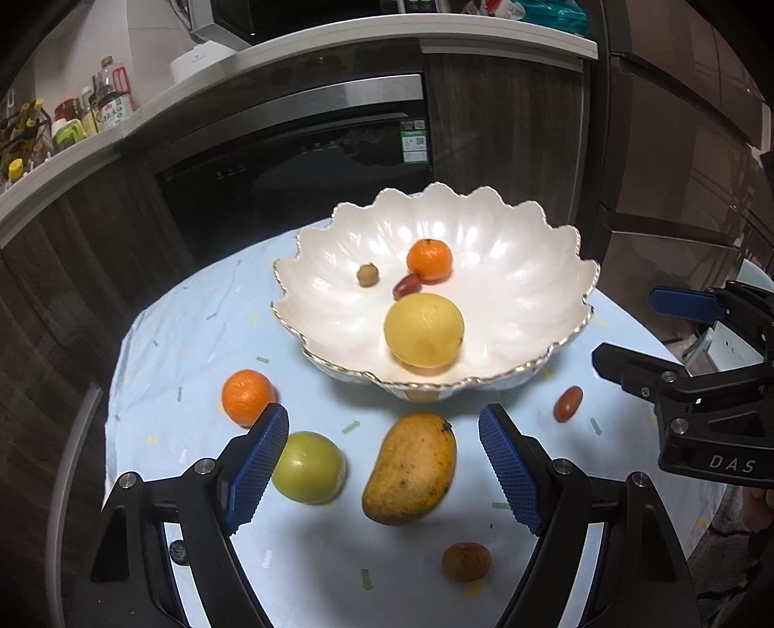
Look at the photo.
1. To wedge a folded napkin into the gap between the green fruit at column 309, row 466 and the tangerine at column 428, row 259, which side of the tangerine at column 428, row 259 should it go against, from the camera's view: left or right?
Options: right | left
left
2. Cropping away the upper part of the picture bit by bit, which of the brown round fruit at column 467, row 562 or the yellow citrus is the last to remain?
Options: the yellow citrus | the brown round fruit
the brown round fruit
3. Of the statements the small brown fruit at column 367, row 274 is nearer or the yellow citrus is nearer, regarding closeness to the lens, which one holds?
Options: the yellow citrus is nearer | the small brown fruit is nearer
the yellow citrus is nearer
